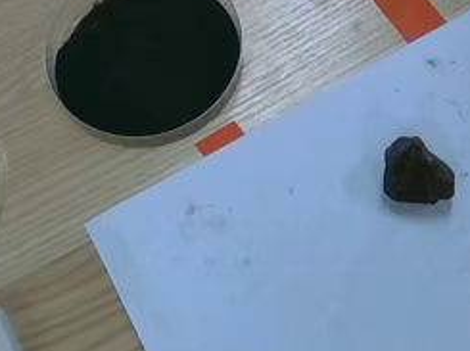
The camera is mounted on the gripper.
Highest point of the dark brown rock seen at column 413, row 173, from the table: 1.9 centimeters
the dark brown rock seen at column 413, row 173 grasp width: 2.5 centimeters
